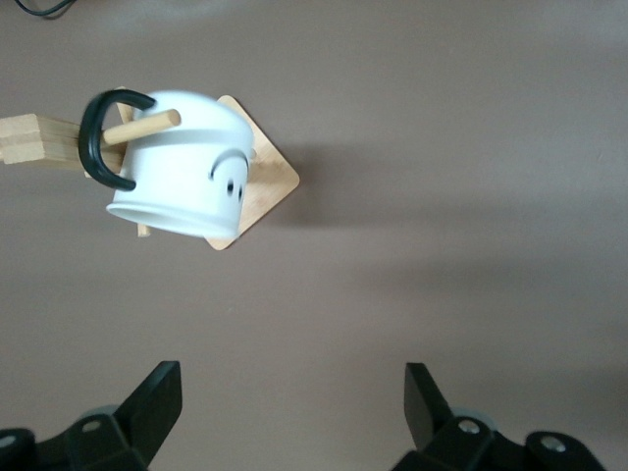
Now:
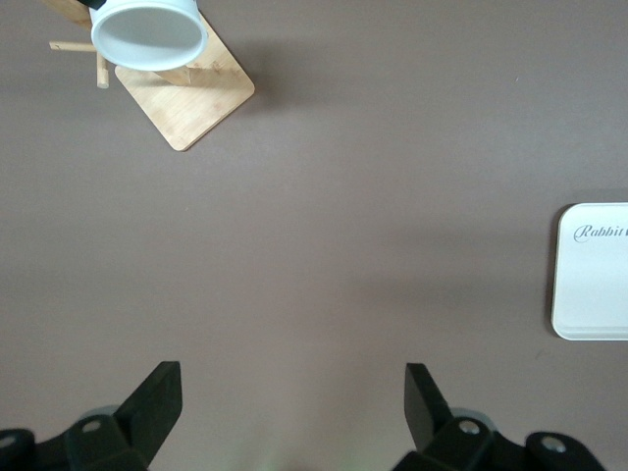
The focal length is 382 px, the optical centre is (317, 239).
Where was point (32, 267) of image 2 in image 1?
[68, 370]
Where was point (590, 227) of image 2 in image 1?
out of view
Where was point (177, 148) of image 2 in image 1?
[217, 248]
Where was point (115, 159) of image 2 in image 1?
[151, 258]
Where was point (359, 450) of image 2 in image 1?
out of view
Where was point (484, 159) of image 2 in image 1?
[560, 250]
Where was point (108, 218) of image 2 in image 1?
[145, 319]
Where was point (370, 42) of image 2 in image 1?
[426, 127]
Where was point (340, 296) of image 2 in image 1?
[399, 402]
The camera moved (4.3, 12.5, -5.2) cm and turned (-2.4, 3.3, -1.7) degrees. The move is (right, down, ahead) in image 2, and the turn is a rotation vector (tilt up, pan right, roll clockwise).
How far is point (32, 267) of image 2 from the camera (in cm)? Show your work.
In image 1: (68, 370)
Lens distortion: small
With the camera's turn undone = (68, 370) rotated by (2.4, -3.3, 1.7) degrees = (35, 349)
Shift in y = 349 - 267 = 82 px
Pixels from centre = 349 - 239 = 110 px
Depth = (focal length × move down - pixels from centre × move ahead) / shift = (382 × 12.5 - 110 × (-5.2)) / 82 = (4775 - (-572)) / 82 = 5347 / 82 = 65.2 cm
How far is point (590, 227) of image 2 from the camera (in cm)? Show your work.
In image 1: out of view, so can't triangulate
Depth by eye ≈ 58.7 cm
